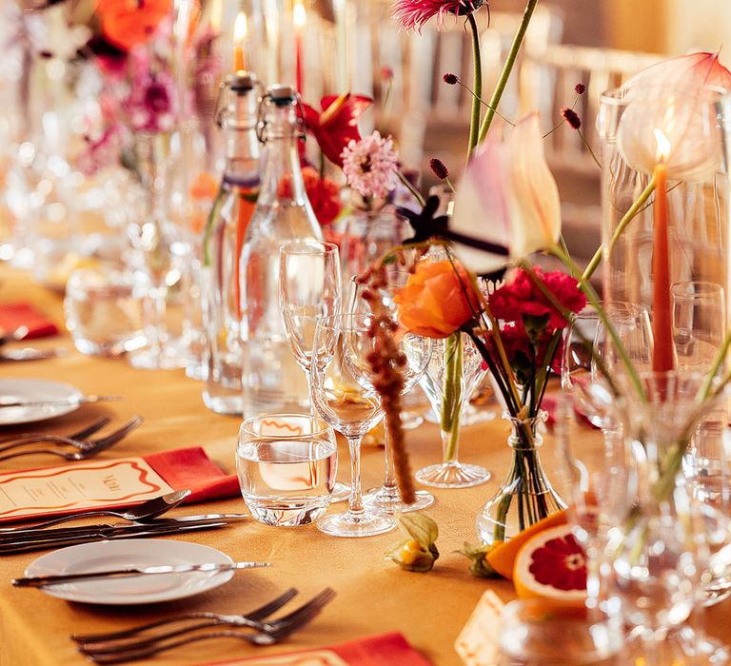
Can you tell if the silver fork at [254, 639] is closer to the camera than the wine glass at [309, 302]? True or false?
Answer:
True
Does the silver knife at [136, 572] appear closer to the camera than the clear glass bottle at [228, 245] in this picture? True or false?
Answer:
True
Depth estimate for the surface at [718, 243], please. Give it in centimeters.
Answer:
~143.1 cm
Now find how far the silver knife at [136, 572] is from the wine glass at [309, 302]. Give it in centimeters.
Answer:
~34.3 cm
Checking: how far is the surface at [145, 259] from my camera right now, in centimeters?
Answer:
~193.9 cm
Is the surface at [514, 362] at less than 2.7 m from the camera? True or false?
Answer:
True
